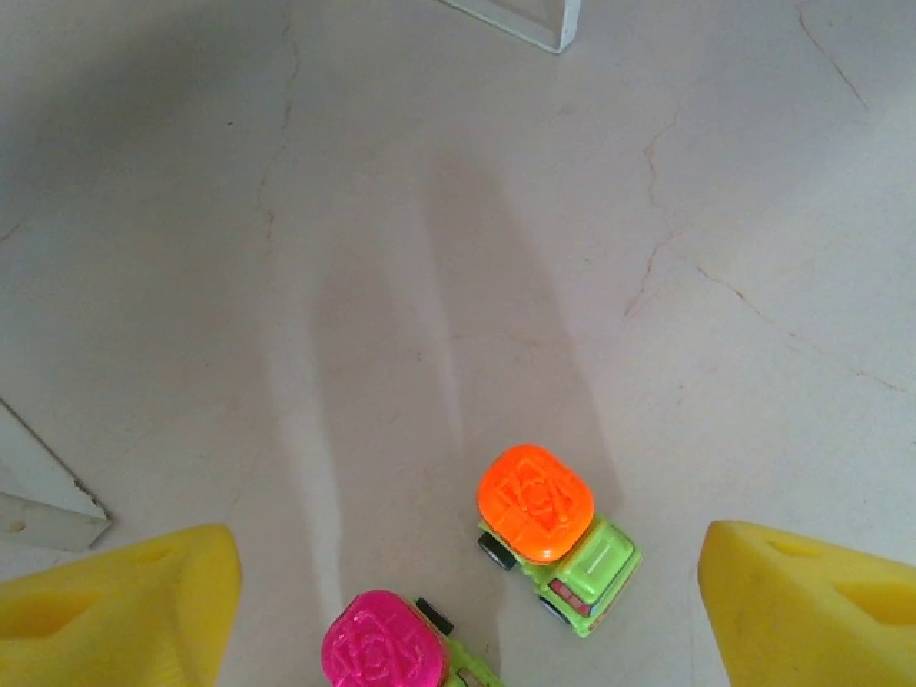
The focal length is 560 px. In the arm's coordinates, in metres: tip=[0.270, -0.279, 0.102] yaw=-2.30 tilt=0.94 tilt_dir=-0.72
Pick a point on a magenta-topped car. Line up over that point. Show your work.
Magenta-topped car: pixel (384, 644)
Going straight down, the gripper lands at: (474, 593)
Gap right in the image ≈ -0.021 m
Gap up in the image ≈ -0.014 m
Image right, in the arm's axes = (cos(yaw), sin(yaw)) = (cos(-2.30), sin(-2.30)) = (-0.666, -0.746)
Image up, in the arm's axes = (-sin(yaw), cos(yaw)) = (0.746, -0.666)
Move = gap right × image right + gap up × image up = -0.021 × (-0.666, -0.746) + (-0.014) × (0.746, -0.666) = (0.004, 0.025) m
Target = tip + move = (0.270, -0.279) + (0.004, 0.025) = (0.274, -0.254) m
Distance to move = √(0.004² + 0.025²) = 0.025 m
Lined up already (within 0.02 m)? 0.025 ≥ 0.02, so no
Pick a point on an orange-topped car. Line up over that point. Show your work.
Orange-topped car: pixel (537, 503)
Going straight down, the gripper lands at: (474, 593)
Gap right in the image ≈ 0.017 m
Gap up in the image ≈ 0.018 m
Image right, in the arm's axes = (cos(yaw), sin(yaw)) = (cos(-2.30), sin(-2.30)) = (-0.666, -0.746)
Image up, in the arm's axes = (-sin(yaw), cos(yaw)) = (0.746, -0.666)
Move = gap right × image right + gap up × image up = 0.017 × (-0.666, -0.746) + 0.018 × (0.746, -0.666) = (0.002, -0.025) m
Target = tip + move = (0.270, -0.279) + (0.002, -0.025) = (0.272, -0.304) m
Distance to move = √(0.002² + (-0.025)²) = 0.025 m
Lined up already (within 0.02 m)? 0.025 ≥ 0.02, so no
